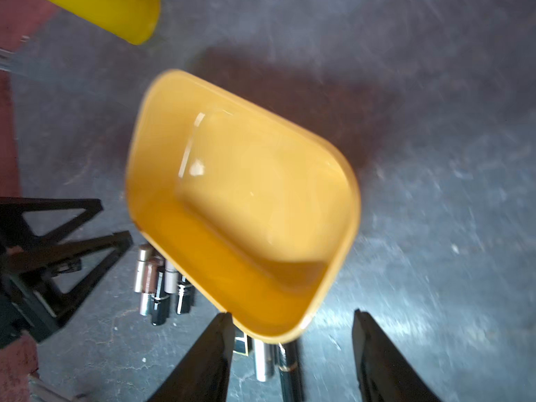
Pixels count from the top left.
Operator: Where does the silver tube near x=263, y=349 sit laterally compared with the fingertips, in mm? Roughly is fine.
Robot: Seen from the wrist camera, the silver tube near x=263, y=349 is offset from the fingertips by 30 mm left.
Operator: Where does the yellow bucket near x=242, y=192 sit laterally compared with the fingertips, in mm? Roughly is fine.
Robot: Seen from the wrist camera, the yellow bucket near x=242, y=192 is offset from the fingertips by 57 mm left.
Operator: Is it an upward or downward move in the gripper's image to point at the silver tube near x=263, y=349?
Robot: Aiming the end effector at the silver tube near x=263, y=349 requires, in the camera image, a move down.
